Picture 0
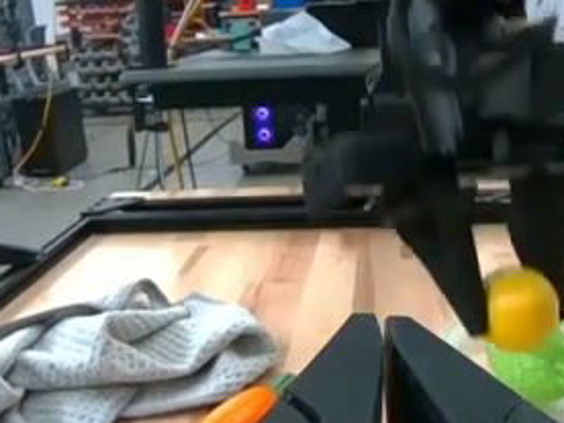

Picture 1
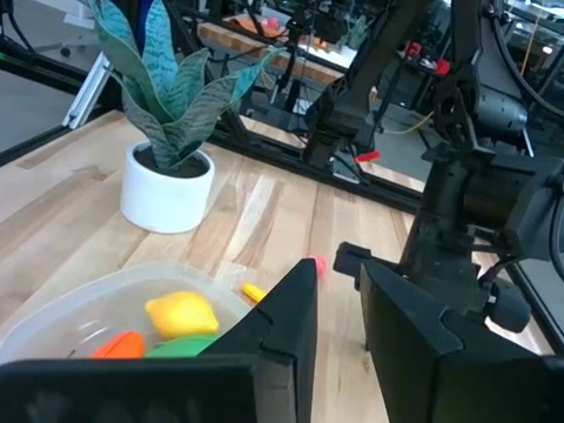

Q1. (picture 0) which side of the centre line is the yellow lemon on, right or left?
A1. right

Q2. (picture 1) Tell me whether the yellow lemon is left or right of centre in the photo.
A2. left

